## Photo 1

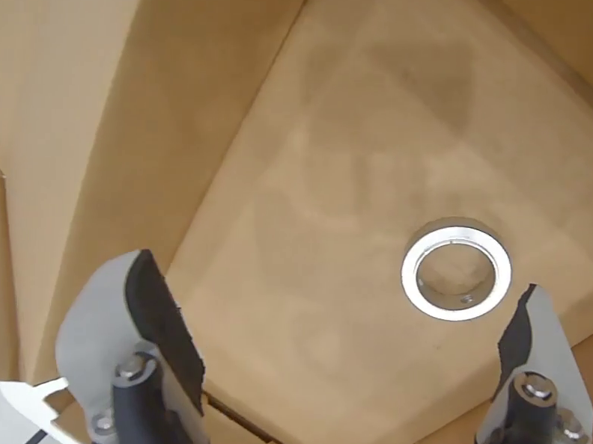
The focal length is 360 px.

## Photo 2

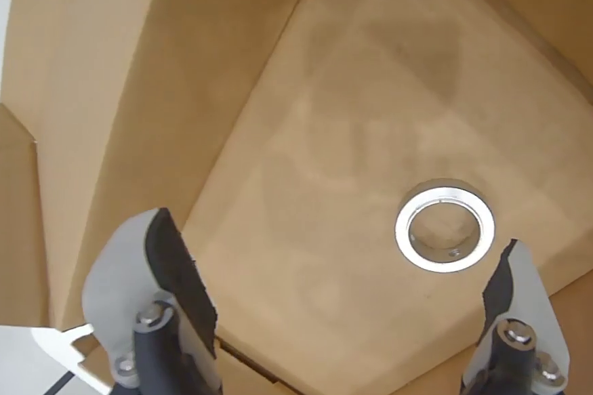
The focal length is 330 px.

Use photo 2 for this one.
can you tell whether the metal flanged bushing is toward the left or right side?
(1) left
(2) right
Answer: 2
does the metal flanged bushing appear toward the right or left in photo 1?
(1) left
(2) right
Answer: 2
